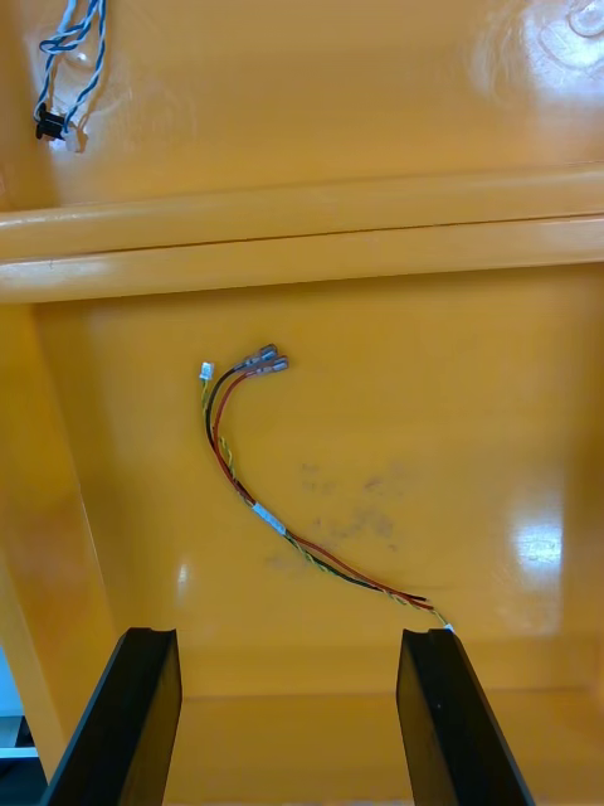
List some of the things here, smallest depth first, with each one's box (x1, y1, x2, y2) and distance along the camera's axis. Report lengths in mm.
yellow plastic bin: [0, 0, 604, 803], 161 mm
blue and white cable: [34, 0, 107, 135], 199 mm
red and black wire harness: [205, 345, 449, 626], 242 mm

